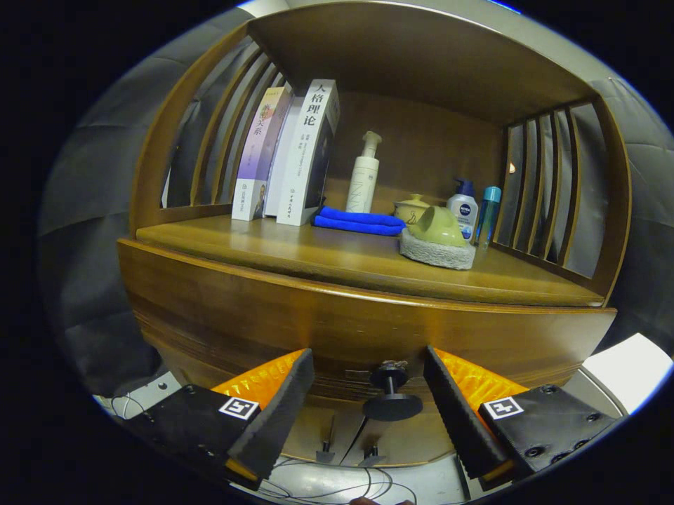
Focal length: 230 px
Say how far the brown wooden cabinet at (x=213, y=315) is from the slim teal bottle at (x=489, y=214).
=> Somewhere around 46.2 centimetres.
Tell me the distance from the viewpoint to the slim teal bottle at (x=489, y=214).
=> The depth is 36.8 centimetres.
Determine the distance from the white pump bottle at (x=364, y=175) to the small yellow lidded pot at (x=411, y=208).
=> I get 10.4 centimetres.
dist the folded blue cloth at (x=357, y=221) to the grey woven round mat at (x=436, y=254)?
=> Approximately 16.1 centimetres.
